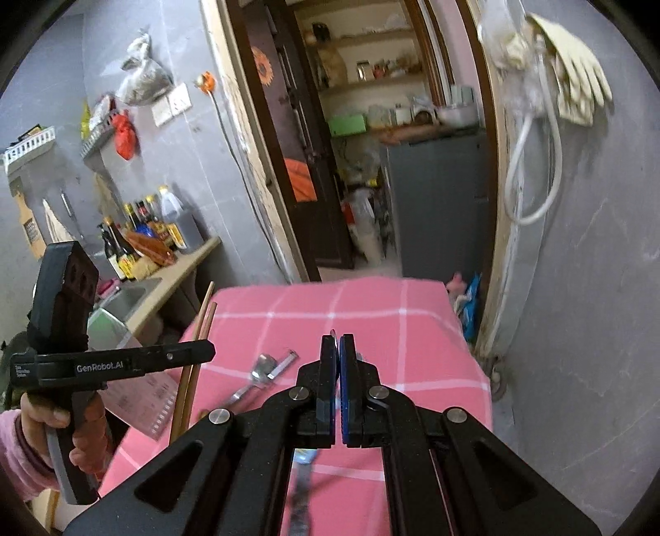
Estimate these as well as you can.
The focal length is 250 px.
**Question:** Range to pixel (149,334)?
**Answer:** around 64.1 cm

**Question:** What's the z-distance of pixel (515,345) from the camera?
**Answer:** around 79.4 cm

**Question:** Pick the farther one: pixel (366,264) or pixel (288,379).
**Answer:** pixel (366,264)

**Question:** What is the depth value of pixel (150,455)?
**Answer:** around 22.4 cm

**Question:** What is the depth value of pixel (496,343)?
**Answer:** around 87.7 cm

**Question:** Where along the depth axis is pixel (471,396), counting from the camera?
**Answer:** around 21.8 cm

